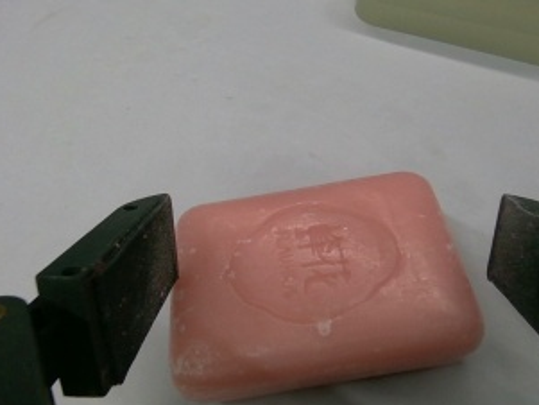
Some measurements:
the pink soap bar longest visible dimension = 0.08 m.
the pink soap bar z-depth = 0.10 m.
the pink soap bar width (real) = 0.05 m.
